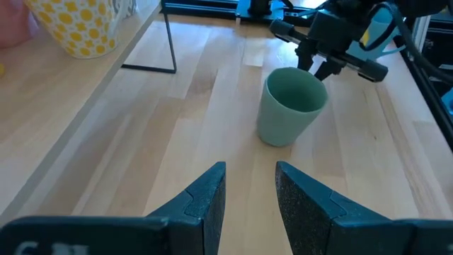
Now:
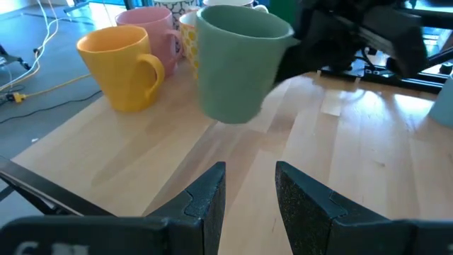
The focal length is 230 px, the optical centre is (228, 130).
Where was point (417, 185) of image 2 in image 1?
[339, 127]
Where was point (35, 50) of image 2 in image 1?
out of view
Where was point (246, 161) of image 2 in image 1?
[164, 135]
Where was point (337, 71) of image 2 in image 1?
[257, 16]
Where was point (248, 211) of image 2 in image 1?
[170, 193]
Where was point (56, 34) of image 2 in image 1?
out of view
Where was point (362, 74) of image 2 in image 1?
[281, 18]
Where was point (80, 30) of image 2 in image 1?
out of view
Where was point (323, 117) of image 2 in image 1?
[245, 70]
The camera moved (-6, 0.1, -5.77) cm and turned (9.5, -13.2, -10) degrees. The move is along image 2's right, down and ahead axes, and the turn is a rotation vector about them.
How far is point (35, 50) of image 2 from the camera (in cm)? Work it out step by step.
In image 1: out of view, so can't triangulate
Depth ≈ 284.2 cm
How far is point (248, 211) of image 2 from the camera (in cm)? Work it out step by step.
In image 1: (170, 193)
Lens distortion: small
Without the rotation = (170, 193) rotated by (-9.5, 13.2, 10) degrees = (209, 226)
Shift in x = 209 - 248 = -39 px
Pixels from centre = 209 - 228 = -19 px
Depth = (focal length · move right - pixels from centre · move ahead) / shift = (230 · (-6) - (-19) · (-5.77)) / (-39) = (-1380 - 109.63) / (-39) = -1489.63 / (-39) = 38.2 cm
